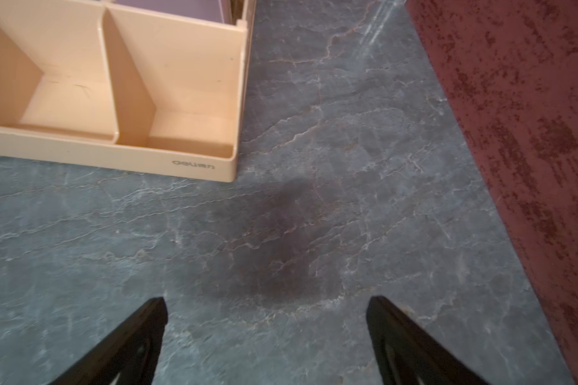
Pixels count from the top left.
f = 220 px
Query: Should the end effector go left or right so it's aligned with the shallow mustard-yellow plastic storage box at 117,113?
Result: left
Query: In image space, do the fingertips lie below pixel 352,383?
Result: no
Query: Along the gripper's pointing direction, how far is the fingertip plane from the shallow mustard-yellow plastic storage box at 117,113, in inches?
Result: about 3.5 in
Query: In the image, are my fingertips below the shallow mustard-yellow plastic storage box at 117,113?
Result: yes
